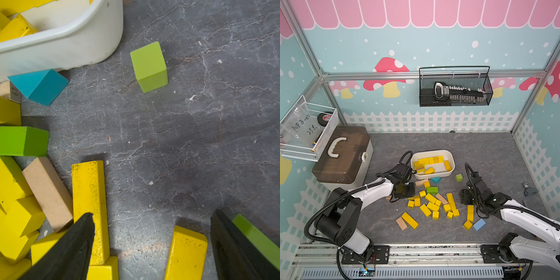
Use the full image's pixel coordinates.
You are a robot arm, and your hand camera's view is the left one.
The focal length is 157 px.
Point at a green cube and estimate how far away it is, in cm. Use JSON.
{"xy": [149, 66], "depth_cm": 15.0}
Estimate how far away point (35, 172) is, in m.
0.173
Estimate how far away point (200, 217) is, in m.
0.152
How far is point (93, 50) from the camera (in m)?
0.164
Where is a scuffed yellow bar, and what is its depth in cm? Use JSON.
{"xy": [186, 254], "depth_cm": 13.7}
